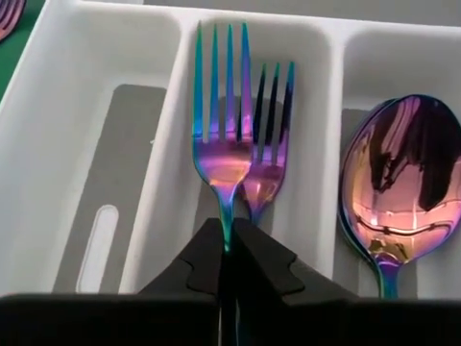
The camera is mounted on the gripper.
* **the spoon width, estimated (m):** 0.060
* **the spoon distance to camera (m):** 0.115
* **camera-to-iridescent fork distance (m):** 0.111
